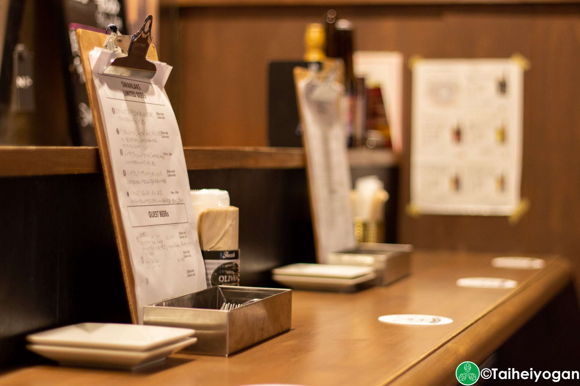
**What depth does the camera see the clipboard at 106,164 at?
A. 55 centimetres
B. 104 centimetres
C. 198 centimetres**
B.

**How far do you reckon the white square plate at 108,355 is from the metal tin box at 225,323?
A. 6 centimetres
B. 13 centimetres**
B.

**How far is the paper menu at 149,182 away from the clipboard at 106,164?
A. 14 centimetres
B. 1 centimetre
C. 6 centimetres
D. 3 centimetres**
C.

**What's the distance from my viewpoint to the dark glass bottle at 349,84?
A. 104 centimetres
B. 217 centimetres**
B.

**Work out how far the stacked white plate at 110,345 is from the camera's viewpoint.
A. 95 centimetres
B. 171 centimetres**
A.

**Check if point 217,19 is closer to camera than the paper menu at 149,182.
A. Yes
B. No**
B.

